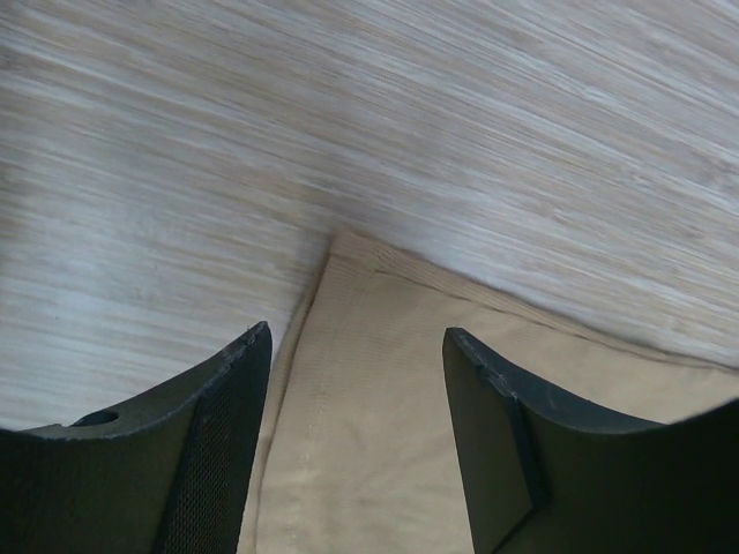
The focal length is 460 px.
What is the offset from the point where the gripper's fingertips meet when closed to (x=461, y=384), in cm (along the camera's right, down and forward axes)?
(2.8, 1.0, -2.6)

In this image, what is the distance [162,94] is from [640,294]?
0.662 ft

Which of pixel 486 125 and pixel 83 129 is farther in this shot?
pixel 486 125

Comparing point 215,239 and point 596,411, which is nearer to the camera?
point 596,411

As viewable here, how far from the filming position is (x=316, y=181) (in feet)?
0.520

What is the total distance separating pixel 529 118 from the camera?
0.165m

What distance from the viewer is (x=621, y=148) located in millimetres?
175

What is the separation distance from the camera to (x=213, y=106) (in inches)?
5.75

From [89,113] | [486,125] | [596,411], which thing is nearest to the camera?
[596,411]

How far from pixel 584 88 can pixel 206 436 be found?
16.9 centimetres

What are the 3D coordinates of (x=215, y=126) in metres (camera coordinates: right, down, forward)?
(-0.051, -0.050, 0.148)

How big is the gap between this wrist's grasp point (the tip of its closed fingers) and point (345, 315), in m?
0.026

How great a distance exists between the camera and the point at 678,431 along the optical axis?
1.68 inches

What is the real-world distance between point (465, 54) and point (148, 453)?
15.2cm

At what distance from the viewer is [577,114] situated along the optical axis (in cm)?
16.8

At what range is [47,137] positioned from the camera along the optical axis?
0.460ft

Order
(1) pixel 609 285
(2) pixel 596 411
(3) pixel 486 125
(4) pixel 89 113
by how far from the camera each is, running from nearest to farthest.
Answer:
(2) pixel 596 411, (4) pixel 89 113, (3) pixel 486 125, (1) pixel 609 285

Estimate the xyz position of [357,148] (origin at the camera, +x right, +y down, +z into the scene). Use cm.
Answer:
(-0.5, -4.6, 15.8)

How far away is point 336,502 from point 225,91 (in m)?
0.170

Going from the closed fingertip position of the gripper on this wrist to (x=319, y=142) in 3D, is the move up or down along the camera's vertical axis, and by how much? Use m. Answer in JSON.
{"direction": "up", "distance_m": 0.065}

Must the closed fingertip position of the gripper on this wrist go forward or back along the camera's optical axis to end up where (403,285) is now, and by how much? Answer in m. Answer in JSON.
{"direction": "forward", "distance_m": 0.025}

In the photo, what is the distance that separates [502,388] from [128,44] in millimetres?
145

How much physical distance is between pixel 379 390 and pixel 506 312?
61 mm

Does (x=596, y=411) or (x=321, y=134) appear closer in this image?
(x=596, y=411)

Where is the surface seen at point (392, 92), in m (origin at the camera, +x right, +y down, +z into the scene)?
(0.007, -0.064, 0.154)

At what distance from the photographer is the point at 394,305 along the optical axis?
17.6 centimetres

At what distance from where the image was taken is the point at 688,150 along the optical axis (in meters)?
0.180
